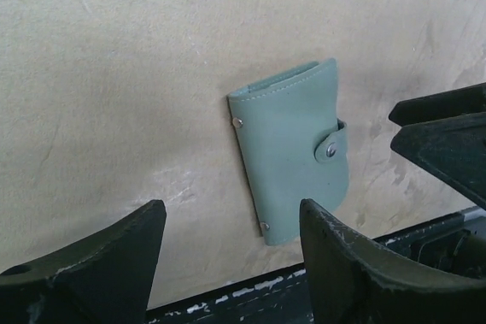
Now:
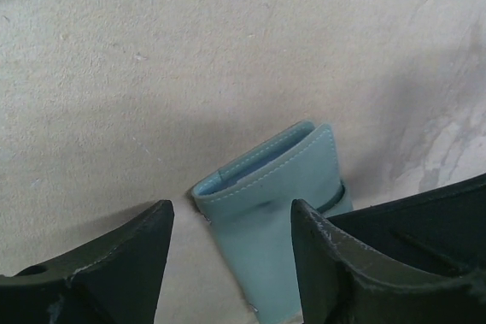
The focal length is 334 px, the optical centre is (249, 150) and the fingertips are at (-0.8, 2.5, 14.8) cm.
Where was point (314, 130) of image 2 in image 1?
[323, 63]
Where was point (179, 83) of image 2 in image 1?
[228, 2]
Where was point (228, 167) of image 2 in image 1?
[255, 84]
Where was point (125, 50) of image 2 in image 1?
out of view
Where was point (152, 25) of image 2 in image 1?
out of view
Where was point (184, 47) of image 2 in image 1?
out of view
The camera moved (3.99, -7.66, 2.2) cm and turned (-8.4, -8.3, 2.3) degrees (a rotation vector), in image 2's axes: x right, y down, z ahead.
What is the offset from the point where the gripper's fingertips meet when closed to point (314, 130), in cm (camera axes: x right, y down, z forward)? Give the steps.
Match in image 1: (323, 63)
Lens distortion: small
With the camera's turn undone = (323, 63) rotated by (8.4, 8.3, -2.3) degrees = (376, -1)
Shift in y = -1 - 130 = -131 px
Pixels from centre = -1 - 150 = -151 px
Depth = (focal length * move down - pixels from centre * move ahead) / shift = (334 * (-7.66) - (-151) * 2.2) / (-131) = (-2558.44 - (-332.2)) / (-131) = -2226.24 / (-131) = 17.0 cm
Right of the camera = (x - centre x) * depth / focal length = (314 - 249) * 17.0 / 334 = 3.3 cm
Down from the camera = (y - centre y) * depth / focal length = (130 - 150) * 17.0 / 334 = -1.0 cm
Offset = (right, down, depth) - fingertips = (3.3, -1.0, 17.0) - (-0.8, 2.5, 14.8) = (4.1, -3.5, 2.2) cm
If I closed now, would that point be between the fingertips? no
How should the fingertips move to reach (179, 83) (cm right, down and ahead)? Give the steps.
Match in image 1: (228, 2)
Lens distortion: small
With the camera's turn undone = (228, 2) rotated by (8.4, 8.3, -2.3) degrees = (269, -61)
Shift in y = -61 - 83 = -144 px
Pixels from centre = -61 - 150 = -211 px
Depth = (focal length * move down - pixels from centre * move ahead) / shift = (334 * (-7.66) - (-211) * 2.2) / (-144) = (-2558.44 - (-464.2)) / (-144) = -2094.24 / (-144) = 14.5 cm
Right of the camera = (x - centre x) * depth / focal length = (179 - 249) * 14.5 / 334 = -3.0 cm
Down from the camera = (y - centre y) * depth / focal length = (83 - 150) * 14.5 / 334 = -2.9 cm
Offset = (right, down, depth) - fingertips = (-3.0, -2.9, 14.5) - (-0.8, 2.5, 14.8) = (-2.2, -5.4, -0.3) cm
If I closed now, would that point be between the fingertips? no
